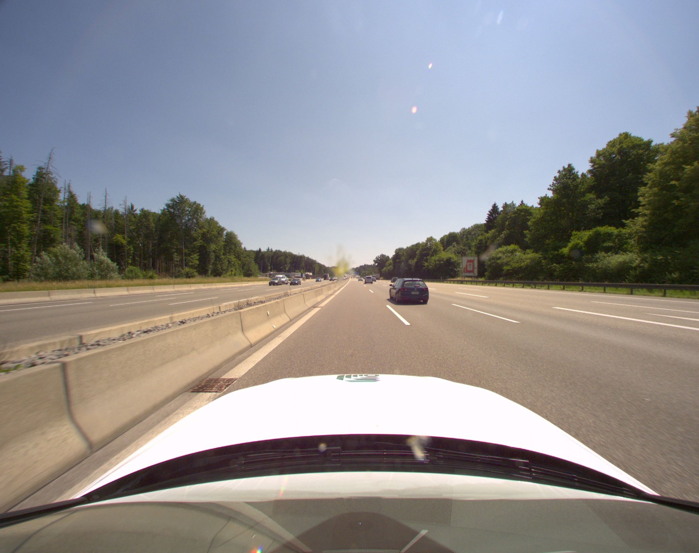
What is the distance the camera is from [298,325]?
8.56m

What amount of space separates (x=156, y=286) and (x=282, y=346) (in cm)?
3438

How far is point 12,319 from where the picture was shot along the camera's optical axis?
37.0 ft

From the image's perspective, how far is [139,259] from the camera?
7970 cm

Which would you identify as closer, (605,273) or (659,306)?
(659,306)

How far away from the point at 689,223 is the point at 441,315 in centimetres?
2787

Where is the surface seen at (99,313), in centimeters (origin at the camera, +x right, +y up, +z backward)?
(-1239, -186, -1273)

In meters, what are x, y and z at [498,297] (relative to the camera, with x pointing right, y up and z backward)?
(9.54, -1.50, -17.33)

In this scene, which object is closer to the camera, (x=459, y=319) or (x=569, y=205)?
(x=459, y=319)

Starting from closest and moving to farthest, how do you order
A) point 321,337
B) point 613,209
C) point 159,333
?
1. point 159,333
2. point 321,337
3. point 613,209

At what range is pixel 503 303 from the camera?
1418 centimetres

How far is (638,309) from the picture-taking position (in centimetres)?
1059

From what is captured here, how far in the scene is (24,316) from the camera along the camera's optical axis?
12.5 meters

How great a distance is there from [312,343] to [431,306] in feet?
28.4

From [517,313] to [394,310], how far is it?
194 inches

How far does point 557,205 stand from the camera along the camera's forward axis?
1490 inches

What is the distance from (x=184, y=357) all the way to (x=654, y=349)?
8.51m

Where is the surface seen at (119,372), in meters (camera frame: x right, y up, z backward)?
(-2.53, -1.03, -2.82)

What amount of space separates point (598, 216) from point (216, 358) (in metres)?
44.5

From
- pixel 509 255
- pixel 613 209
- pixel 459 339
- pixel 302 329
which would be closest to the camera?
pixel 459 339

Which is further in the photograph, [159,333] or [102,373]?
[159,333]

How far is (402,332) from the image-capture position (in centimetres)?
720

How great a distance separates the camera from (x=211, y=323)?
4661 millimetres
